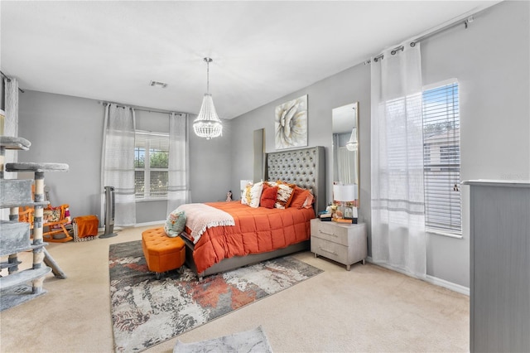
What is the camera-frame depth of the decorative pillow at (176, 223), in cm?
301.4
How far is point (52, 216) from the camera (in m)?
3.889
